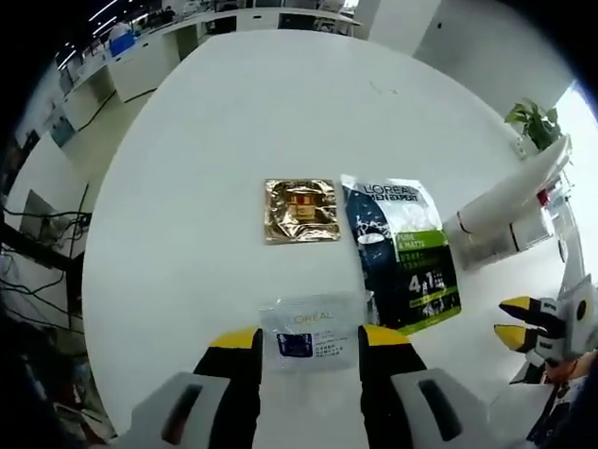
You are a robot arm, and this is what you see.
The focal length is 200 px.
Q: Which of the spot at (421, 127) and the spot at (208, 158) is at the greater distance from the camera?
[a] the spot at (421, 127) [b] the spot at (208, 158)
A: a
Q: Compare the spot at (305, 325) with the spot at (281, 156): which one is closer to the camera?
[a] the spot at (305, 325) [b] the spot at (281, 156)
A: a
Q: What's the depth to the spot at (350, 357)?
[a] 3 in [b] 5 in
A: b
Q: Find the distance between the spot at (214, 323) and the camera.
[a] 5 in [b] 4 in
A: a
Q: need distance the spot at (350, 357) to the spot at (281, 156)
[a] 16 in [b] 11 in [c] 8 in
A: c
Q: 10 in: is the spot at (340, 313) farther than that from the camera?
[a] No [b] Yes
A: a
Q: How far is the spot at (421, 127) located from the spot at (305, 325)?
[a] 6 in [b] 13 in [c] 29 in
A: b
